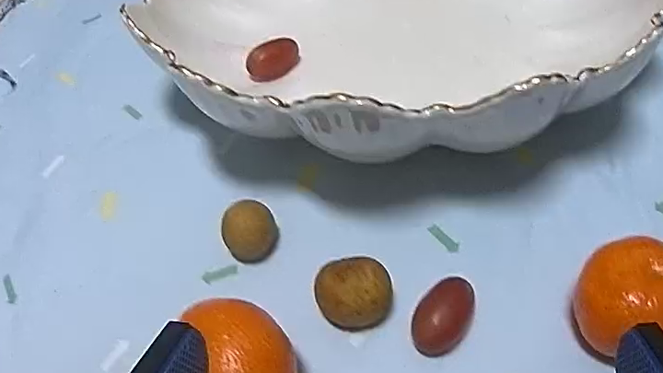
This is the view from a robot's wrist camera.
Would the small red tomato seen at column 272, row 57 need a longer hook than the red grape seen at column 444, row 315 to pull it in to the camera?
yes
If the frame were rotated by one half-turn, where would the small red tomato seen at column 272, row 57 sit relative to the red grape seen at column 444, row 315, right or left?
right
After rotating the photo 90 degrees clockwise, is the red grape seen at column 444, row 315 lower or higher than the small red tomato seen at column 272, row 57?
lower
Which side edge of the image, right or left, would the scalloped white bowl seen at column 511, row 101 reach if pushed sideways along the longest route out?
left
